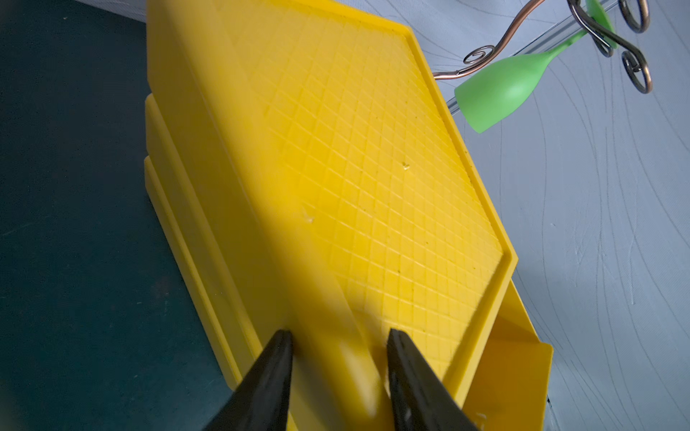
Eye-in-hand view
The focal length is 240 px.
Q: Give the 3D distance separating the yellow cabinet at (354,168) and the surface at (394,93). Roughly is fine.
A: 71 mm
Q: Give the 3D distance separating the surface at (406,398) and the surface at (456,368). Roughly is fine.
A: 53 mm
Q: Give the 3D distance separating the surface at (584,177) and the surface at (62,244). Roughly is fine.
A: 845 mm
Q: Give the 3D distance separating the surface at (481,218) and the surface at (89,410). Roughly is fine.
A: 319 mm
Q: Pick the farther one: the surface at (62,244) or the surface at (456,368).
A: the surface at (62,244)
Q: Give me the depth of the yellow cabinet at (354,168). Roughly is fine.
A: 114 mm
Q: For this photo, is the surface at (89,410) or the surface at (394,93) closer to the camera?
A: the surface at (394,93)
